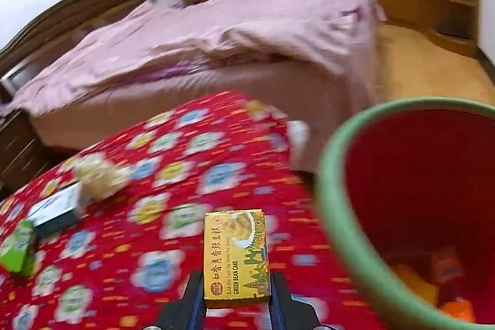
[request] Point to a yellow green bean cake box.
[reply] (236,253)
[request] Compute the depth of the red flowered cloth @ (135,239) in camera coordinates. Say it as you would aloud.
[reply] nine inches
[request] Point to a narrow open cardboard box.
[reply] no narrow open cardboard box visible
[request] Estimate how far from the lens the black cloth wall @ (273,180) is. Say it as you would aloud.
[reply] no black cloth wall in this image
